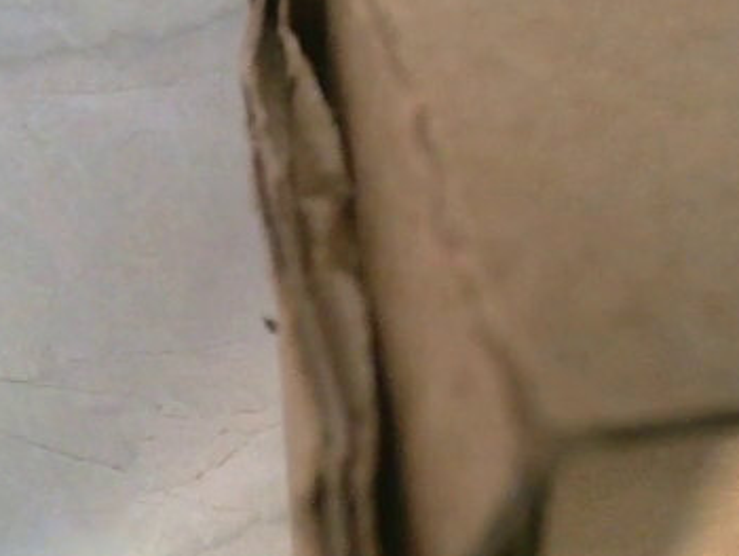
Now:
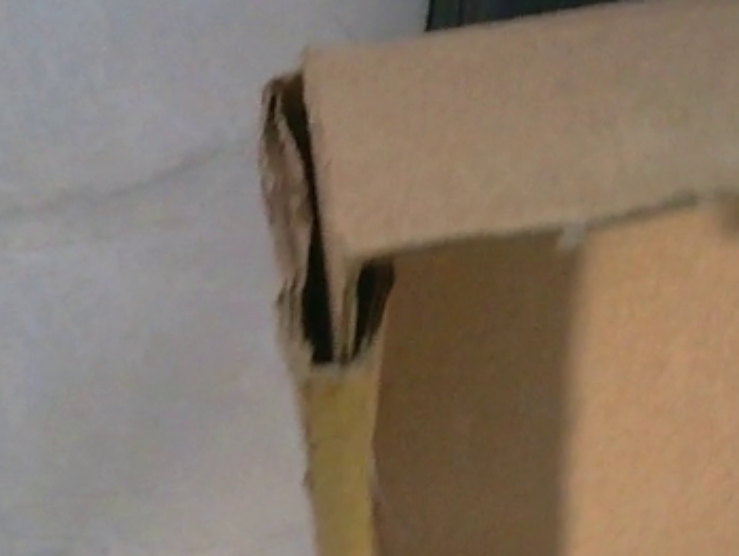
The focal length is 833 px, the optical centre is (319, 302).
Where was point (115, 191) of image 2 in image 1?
[171, 29]
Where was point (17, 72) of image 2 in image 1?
out of view
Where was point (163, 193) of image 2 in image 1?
[225, 33]
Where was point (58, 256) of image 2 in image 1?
[110, 102]
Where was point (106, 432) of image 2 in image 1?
[161, 290]
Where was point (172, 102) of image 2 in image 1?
out of view
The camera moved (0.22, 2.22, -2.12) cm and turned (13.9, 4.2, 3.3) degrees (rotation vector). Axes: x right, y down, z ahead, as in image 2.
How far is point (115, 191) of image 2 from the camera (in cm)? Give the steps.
Same point in image 1: (171, 29)
Lens distortion: small
With the camera's turn undone = (171, 29) rotated by (-13.9, -4.2, -3.3) degrees = (106, 248)
Disparity in y = 248 - 191 = 57 px
Pixels from centre = 248 - 302 = -54 px
Depth = (focal length * move down - pixels from centre * move ahead) / disparity = (833 * 2.22 - (-54) * (-2.12)) / 57 = (1849.26 - 114.48) / 57 = 1734.78 / 57 = 30.4 cm
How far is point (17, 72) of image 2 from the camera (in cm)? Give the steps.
Same point in image 1: out of view, so can't triangulate
Estimated depth ~ 30.0 cm
